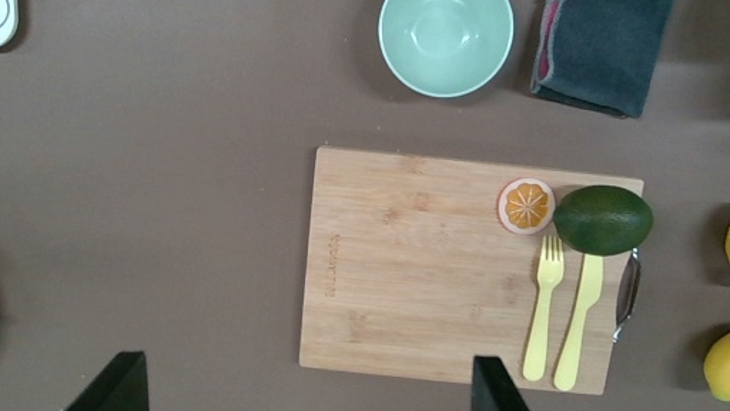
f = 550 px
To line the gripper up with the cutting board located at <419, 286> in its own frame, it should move 8.5 cm to the right and 10.9 cm down.
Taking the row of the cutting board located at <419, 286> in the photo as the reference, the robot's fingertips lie below it.
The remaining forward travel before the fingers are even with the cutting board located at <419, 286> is 39.7 cm.
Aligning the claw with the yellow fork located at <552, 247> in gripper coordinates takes 21.7 cm to the right and 6.5 cm down.
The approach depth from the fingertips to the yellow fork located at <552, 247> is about 38.3 cm.
